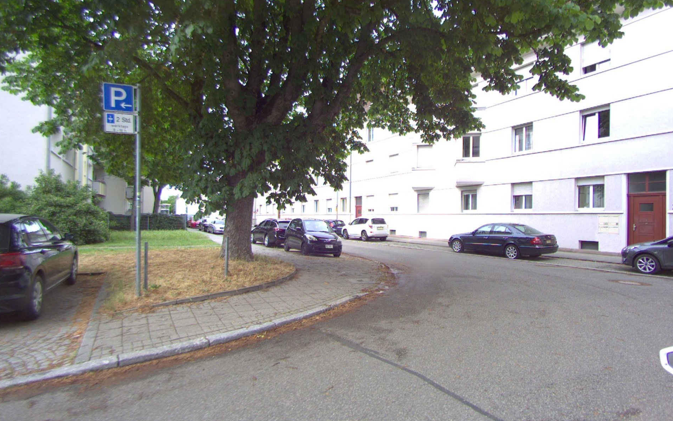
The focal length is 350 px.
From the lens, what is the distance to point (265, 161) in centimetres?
768

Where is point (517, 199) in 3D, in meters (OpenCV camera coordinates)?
(10.03, -0.56, 19.21)

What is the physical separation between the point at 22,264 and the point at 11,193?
541 inches

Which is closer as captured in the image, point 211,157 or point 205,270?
point 205,270

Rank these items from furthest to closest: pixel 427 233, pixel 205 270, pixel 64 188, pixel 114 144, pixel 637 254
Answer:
1. pixel 427 233
2. pixel 64 188
3. pixel 637 254
4. pixel 114 144
5. pixel 205 270

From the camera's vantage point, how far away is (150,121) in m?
10.9

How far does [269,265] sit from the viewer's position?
8.04 m

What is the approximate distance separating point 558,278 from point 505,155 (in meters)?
12.0

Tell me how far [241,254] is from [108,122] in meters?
4.10

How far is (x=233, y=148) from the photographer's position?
823 cm

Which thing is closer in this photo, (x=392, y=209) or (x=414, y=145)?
(x=414, y=145)

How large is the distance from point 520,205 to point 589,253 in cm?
478

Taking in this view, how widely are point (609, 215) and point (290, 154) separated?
47.5 ft

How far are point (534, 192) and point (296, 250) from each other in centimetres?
1240

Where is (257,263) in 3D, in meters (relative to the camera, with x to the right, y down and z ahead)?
(-1.84, 1.18, 8.14)

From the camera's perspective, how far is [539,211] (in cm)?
1752

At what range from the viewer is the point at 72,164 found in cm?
2420

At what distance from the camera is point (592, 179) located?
51.2 ft

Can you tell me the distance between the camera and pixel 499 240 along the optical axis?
14.9 m

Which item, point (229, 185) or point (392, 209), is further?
point (392, 209)

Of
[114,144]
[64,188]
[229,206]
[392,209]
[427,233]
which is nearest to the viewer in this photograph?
[229,206]

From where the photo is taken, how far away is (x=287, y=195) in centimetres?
937

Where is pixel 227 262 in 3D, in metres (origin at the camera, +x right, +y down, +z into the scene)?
(-2.44, 1.13, 7.79)
